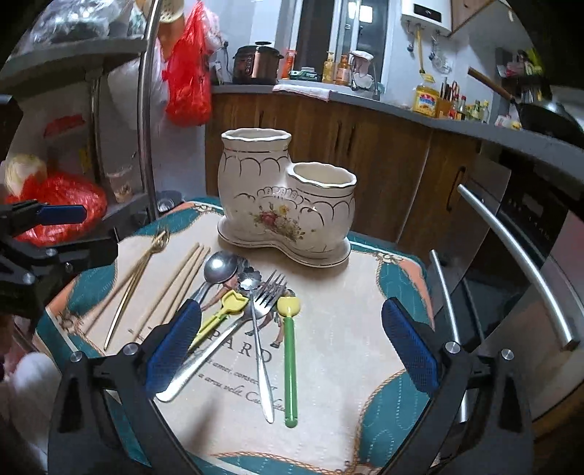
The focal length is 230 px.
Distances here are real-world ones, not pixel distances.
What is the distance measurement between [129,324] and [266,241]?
0.198 meters

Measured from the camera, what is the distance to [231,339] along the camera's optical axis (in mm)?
191

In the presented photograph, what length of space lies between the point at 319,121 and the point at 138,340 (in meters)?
1.067

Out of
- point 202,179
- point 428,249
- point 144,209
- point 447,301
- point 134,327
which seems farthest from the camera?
point 202,179

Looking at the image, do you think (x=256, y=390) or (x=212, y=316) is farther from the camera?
(x=212, y=316)

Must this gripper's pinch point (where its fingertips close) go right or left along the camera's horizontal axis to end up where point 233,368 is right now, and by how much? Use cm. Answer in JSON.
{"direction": "left", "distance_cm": 4.9}

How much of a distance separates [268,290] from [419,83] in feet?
5.317

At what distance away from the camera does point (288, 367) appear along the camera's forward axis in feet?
0.558

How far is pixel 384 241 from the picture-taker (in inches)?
46.11

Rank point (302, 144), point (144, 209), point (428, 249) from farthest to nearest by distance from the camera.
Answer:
1. point (302, 144)
2. point (428, 249)
3. point (144, 209)

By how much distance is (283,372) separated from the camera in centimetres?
16.9

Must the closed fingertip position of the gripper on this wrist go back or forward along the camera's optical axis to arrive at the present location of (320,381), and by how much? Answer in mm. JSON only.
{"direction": "forward", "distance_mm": 34}

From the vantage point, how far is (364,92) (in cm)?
117.4

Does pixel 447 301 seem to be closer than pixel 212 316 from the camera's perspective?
No

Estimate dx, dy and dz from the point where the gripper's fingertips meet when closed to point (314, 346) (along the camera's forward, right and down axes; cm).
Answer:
(6.4, 2.2, 6.3)

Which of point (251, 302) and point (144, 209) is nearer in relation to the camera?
point (251, 302)

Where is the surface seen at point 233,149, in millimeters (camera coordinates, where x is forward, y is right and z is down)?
(225, -60, -98)

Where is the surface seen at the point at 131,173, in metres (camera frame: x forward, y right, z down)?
(0.470, -0.419, -0.175)

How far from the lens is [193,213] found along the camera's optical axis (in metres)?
0.361

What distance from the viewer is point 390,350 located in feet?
0.627

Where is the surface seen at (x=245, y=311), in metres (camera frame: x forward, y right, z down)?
(0.219, -0.045, 0.073)

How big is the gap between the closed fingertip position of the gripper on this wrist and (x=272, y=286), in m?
0.125

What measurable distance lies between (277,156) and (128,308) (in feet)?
0.780

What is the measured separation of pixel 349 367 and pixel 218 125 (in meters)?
1.285

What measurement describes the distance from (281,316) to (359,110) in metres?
0.985

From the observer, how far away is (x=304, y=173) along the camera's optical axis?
270 mm

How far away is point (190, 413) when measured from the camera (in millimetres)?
124
